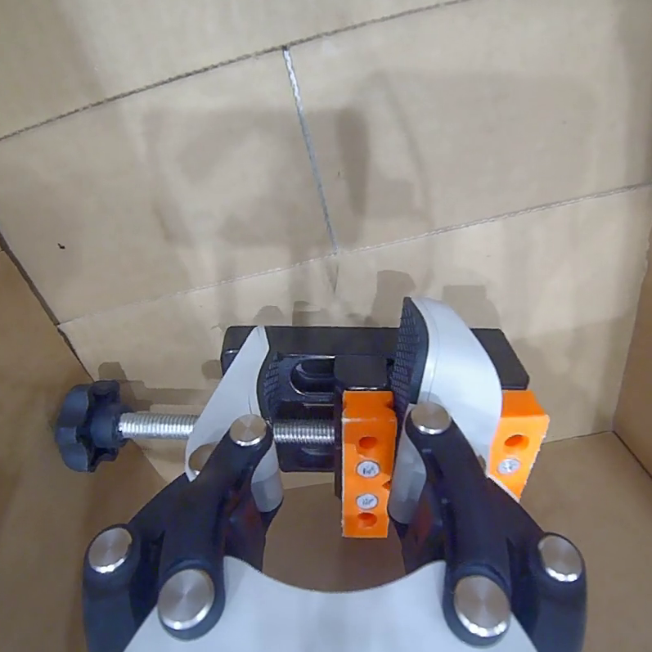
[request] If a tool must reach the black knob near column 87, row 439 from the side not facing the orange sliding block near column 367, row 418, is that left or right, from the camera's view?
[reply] Left
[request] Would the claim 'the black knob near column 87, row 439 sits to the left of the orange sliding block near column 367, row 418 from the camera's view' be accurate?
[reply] Yes
